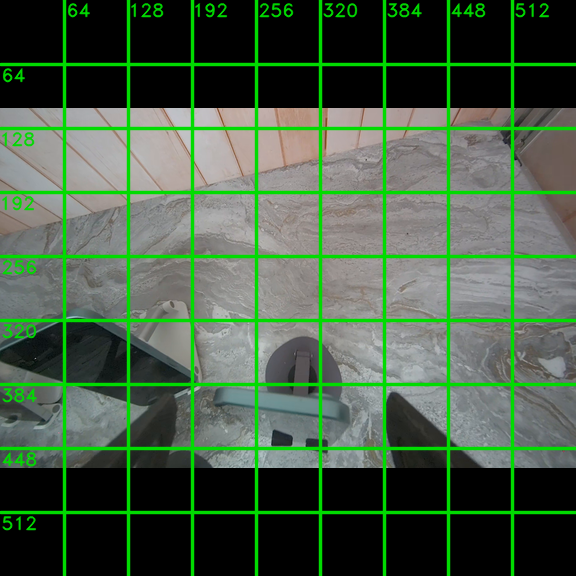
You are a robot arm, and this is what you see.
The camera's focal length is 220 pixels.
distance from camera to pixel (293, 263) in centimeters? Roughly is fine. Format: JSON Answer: {"value_cm": 30}
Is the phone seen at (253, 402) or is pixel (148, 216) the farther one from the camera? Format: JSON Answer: {"value": "pixel (148, 216)"}
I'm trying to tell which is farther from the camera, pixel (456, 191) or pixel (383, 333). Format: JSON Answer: {"value": "pixel (456, 191)"}
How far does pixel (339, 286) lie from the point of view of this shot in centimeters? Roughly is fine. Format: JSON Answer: {"value_cm": 28}
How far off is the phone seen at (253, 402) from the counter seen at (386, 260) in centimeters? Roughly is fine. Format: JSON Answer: {"value_cm": 24}
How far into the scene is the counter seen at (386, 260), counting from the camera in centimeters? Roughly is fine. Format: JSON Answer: {"value_cm": 28}
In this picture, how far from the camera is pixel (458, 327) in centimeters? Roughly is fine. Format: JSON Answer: {"value_cm": 25}
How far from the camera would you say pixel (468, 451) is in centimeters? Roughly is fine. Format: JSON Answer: {"value_cm": 22}
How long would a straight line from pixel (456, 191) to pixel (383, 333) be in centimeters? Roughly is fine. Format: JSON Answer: {"value_cm": 21}
